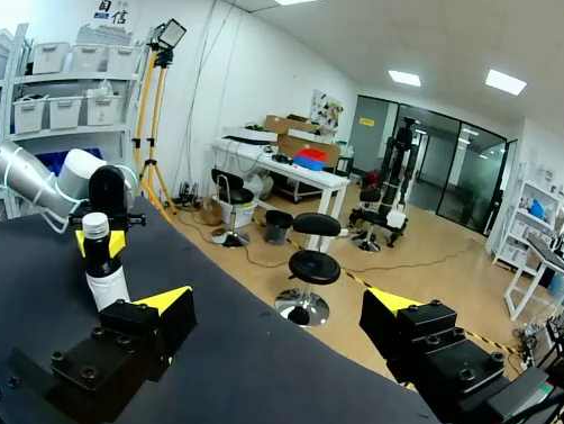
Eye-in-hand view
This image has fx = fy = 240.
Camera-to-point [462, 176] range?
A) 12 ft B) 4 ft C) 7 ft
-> A
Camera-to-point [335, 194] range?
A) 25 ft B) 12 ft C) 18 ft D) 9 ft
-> B
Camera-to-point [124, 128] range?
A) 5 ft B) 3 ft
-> A
